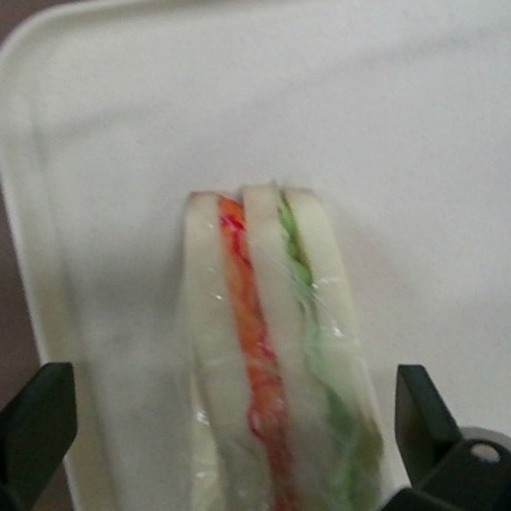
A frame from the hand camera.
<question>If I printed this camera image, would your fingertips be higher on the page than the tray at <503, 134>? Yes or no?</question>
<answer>No.</answer>
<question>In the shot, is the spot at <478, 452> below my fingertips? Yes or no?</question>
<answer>Yes.</answer>
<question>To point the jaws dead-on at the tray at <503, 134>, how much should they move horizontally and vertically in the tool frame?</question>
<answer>Right: 9.3 centimetres, up: 6.9 centimetres.</answer>
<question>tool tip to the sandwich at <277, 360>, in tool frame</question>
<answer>Right: 1.1 centimetres, up: 0.7 centimetres, back: 0.7 centimetres.</answer>
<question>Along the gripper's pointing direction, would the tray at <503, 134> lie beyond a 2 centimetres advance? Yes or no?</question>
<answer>Yes.</answer>
